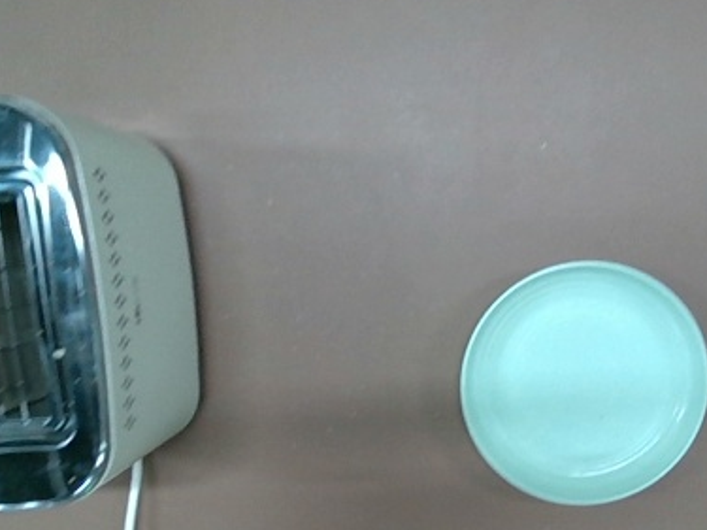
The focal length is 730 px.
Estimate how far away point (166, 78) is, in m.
0.584
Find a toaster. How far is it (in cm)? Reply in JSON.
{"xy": [51, 212], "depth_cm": 42.1}
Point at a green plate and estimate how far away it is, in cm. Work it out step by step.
Pixel: (585, 370)
Endpoints: (585, 263), (585, 504)
Size in pixels = 504 - 263 = 241 px
Actual size ~ 19.9 cm
Distance from the camera = focal length * actual size / size in pixels = 730 * 19.9 / 241 = 60.3 cm
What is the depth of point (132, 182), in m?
0.498
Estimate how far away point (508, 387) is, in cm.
60.6
